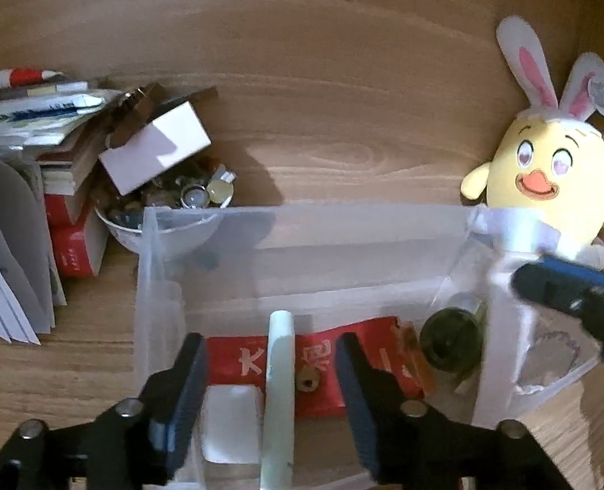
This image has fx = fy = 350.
Query: At what distance from the camera does point [79, 353] appear?
Result: 18.2 cm
Query: camera to point [442, 321] distance pls
Result: 19.8 cm
Query: So how far away from us is point [199, 171] in this picture?
Result: 26.0 cm
Query: Which is further off, point [146, 26] or point [402, 17]?
Result: point [402, 17]
